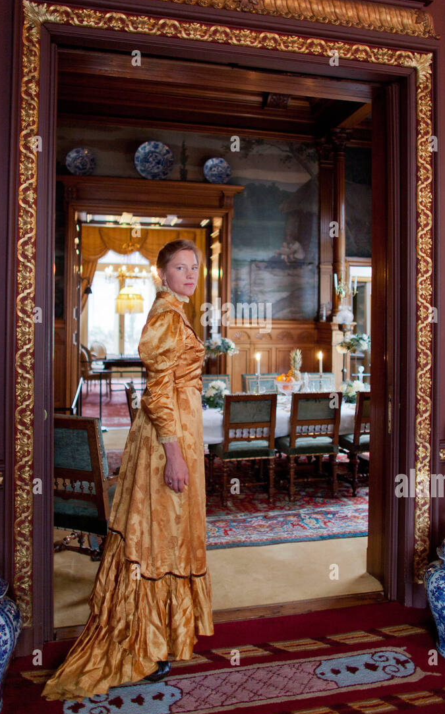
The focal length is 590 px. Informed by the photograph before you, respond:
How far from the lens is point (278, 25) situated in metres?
2.75

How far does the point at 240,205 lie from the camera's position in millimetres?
8714

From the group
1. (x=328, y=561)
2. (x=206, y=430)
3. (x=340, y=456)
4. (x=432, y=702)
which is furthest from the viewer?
(x=340, y=456)

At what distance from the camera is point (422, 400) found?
3.00 meters

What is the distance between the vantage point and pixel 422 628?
2813mm

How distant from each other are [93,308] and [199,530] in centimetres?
1338

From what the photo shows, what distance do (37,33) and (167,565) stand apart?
2281mm

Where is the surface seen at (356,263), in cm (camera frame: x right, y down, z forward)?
(211, -146, 915)

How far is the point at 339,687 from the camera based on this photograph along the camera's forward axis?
91.1 inches

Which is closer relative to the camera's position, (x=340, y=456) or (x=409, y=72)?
(x=409, y=72)

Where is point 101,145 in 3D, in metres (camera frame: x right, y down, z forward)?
(-1.70, -2.98, 8.26)

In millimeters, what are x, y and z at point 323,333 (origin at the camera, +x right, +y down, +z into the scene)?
(1523, -355, 8845)

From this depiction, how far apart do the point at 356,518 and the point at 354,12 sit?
343 centimetres

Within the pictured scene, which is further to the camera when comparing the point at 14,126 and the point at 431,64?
the point at 431,64

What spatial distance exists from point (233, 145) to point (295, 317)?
271 cm

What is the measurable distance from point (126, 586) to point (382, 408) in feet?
5.41

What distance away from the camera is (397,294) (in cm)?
306

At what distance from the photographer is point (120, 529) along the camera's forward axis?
2.42m

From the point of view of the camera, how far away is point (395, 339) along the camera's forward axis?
9.97ft

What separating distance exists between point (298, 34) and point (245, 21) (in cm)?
27

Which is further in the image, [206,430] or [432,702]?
[206,430]

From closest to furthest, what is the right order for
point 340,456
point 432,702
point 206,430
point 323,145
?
point 432,702 < point 206,430 < point 340,456 < point 323,145

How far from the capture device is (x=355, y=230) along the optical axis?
9177 mm
